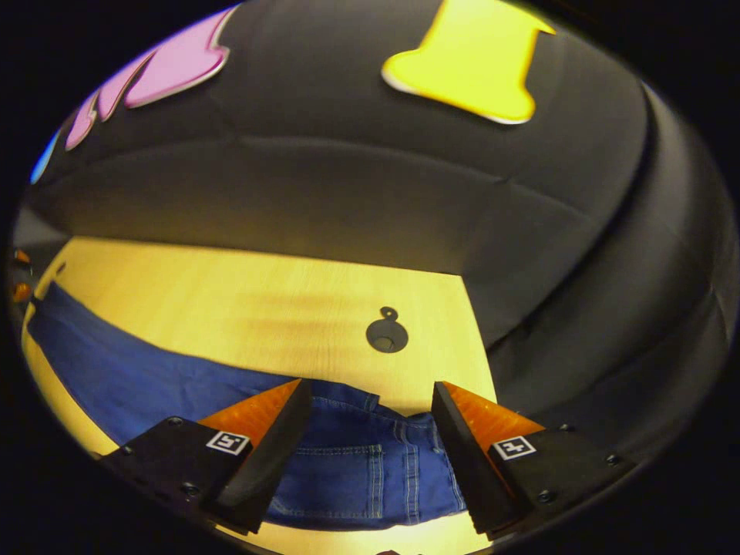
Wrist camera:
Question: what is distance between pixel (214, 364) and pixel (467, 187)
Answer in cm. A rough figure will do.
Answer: 41 cm

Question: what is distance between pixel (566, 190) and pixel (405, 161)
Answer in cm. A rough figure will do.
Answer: 26 cm

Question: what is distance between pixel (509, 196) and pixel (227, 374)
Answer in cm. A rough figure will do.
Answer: 46 cm

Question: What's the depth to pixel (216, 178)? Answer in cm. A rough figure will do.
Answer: 24 cm

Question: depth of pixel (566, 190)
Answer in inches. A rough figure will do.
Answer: 11 in

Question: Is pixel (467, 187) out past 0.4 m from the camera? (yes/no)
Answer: no

